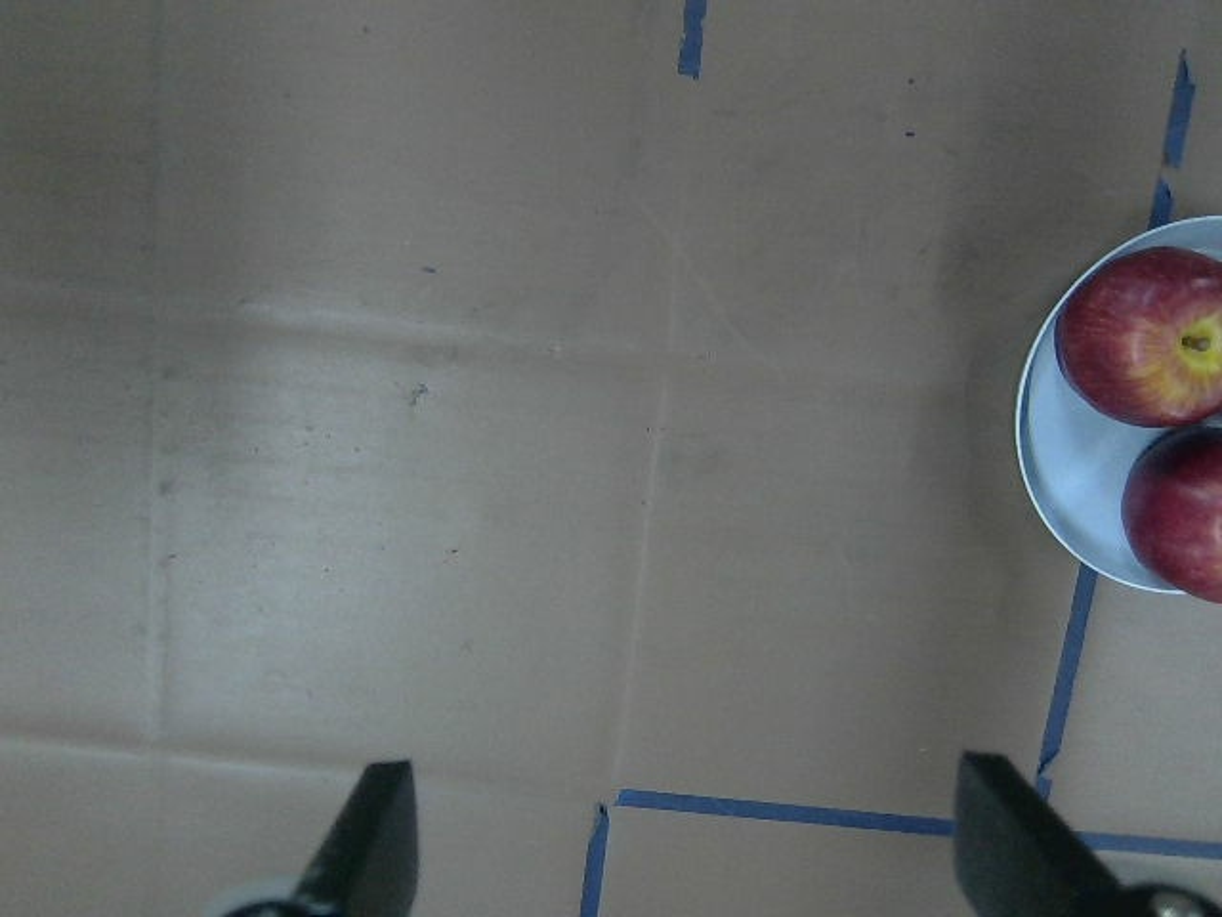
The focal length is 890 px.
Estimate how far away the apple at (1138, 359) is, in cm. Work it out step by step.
True span ≈ 7.6 cm
Edge pixels: (1138, 251), (1138, 425)
Span in pixels = 425 − 251 = 174 px
Distance from the camera = focal length × true span ÷ span in pixels = 890 × 7.6 ÷ 174 = 38.9 cm
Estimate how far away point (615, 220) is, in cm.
43.1
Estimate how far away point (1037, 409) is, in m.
0.436
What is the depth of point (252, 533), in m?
0.455
